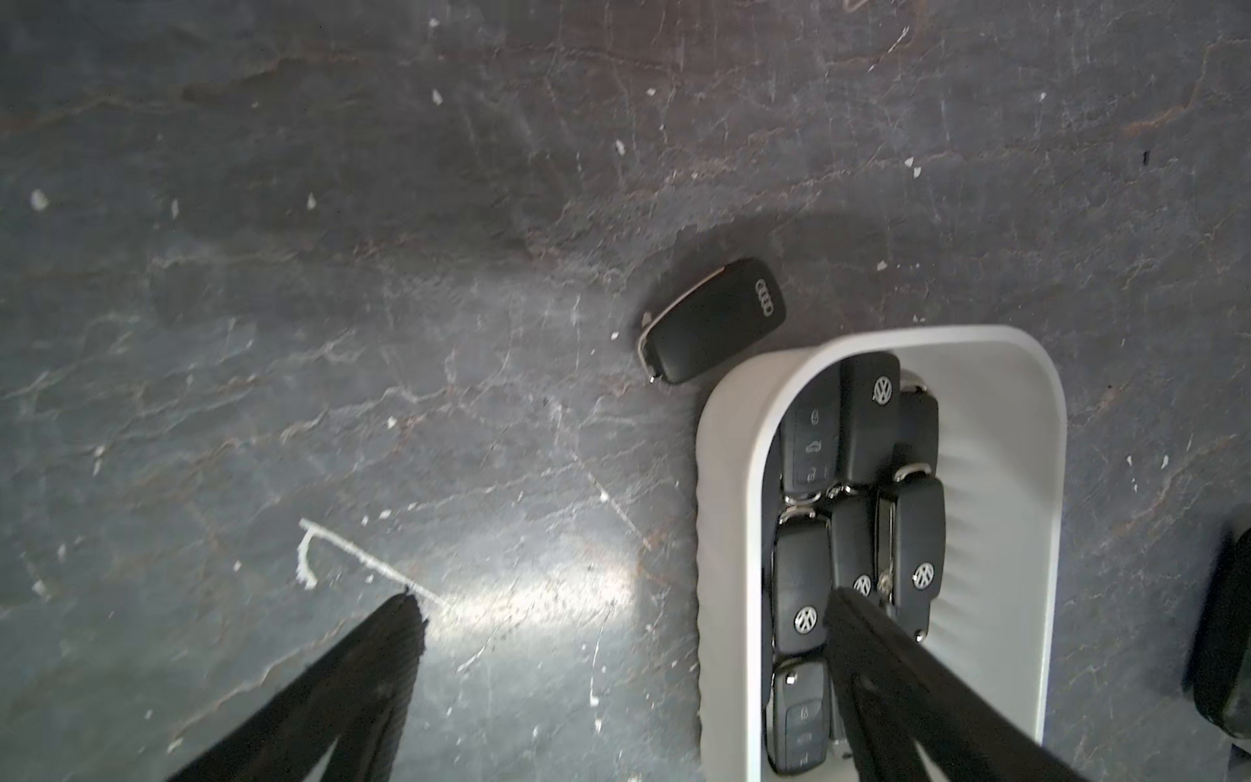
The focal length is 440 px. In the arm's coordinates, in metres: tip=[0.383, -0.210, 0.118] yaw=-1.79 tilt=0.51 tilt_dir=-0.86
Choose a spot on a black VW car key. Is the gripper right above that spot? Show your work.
Black VW car key: pixel (909, 506)
Spot straight below the gripper: (549, 483)
Gap right in the image ≈ 0.174 m
Gap up in the image ≈ -0.020 m
Image right, in the arm's axes = (cos(yaw), sin(yaw)) = (cos(-1.79), sin(-1.79)) = (-0.217, -0.976)
Image up, in the arm's axes = (-sin(yaw), cos(yaw)) = (0.976, -0.217)
Move = gap right × image right + gap up × image up = 0.174 × (-0.217, -0.976) + (-0.020) × (0.976, -0.217) = (-0.057, -0.165) m
Goal = tip + move = (0.383, -0.210) + (-0.057, -0.165) = (0.326, -0.375) m
Distance to move = √((-0.057)² + (-0.165)²) = 0.175 m
Lined up (within 0.02 m)? 0.175 ≥ 0.02, so no
